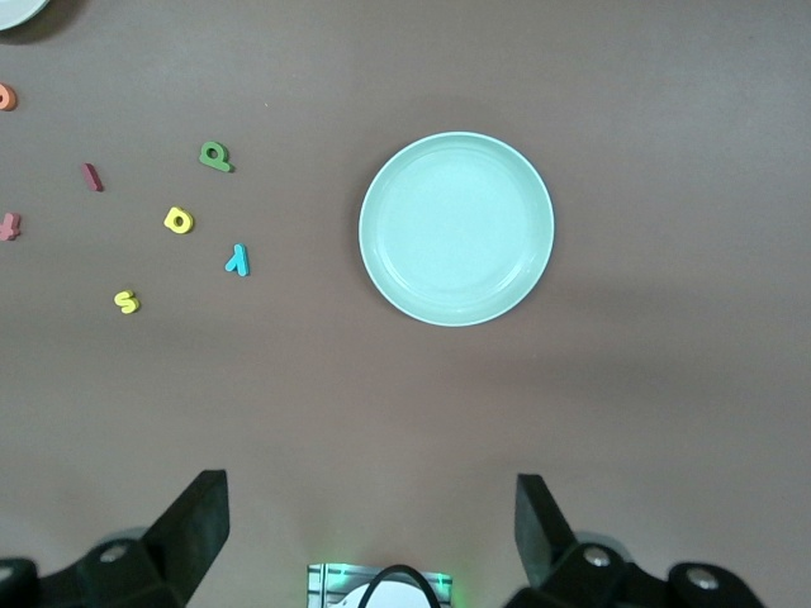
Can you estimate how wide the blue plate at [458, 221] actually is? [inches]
7.8 inches.
